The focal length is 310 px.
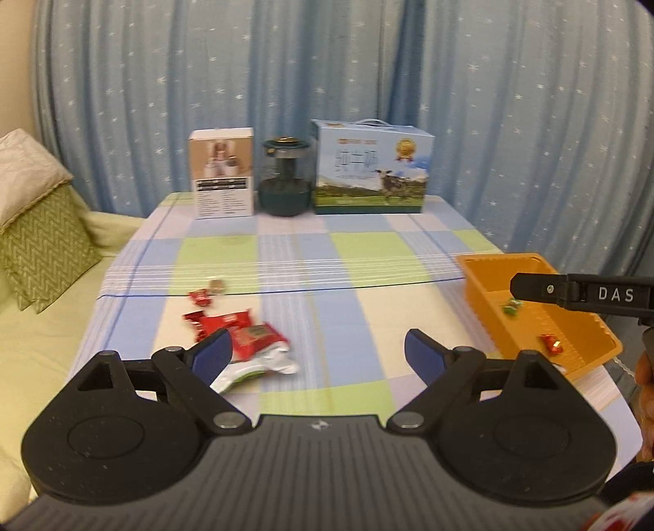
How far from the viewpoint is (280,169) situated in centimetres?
62.8

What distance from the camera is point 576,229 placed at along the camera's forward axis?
2.835 ft

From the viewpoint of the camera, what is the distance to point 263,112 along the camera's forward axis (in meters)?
0.855

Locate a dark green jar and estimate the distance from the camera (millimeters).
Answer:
(283, 179), 647 millimeters

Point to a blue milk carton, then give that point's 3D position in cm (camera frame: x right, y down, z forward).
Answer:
[370,167], at (11.4, -20.3, 65.9)

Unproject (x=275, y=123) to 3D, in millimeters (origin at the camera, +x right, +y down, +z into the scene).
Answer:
(-132, -414, 866)

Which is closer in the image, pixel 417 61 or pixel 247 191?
pixel 247 191

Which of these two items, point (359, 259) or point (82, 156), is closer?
point (359, 259)

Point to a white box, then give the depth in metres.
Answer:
[220,174], 0.607 metres

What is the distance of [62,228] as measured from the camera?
2.759 ft

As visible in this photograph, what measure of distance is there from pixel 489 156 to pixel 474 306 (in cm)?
61.7

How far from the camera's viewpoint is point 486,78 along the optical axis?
68.5 centimetres

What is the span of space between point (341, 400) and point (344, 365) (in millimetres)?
52

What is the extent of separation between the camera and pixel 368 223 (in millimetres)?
675

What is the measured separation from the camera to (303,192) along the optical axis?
0.662 m

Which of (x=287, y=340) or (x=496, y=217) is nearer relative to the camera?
(x=287, y=340)

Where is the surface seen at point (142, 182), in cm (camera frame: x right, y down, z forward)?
(-72.7, -31.2, 107.9)

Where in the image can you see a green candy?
[509, 308]

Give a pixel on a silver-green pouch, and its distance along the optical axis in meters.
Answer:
[254, 367], 0.317 meters

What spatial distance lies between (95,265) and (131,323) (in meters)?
0.873

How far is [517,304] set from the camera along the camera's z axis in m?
0.438

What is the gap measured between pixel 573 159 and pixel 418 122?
0.628 meters

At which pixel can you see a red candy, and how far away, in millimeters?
(551, 342), 359 millimeters
